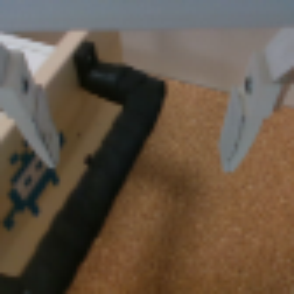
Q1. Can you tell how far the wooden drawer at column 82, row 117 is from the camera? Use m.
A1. About 0.349 m.

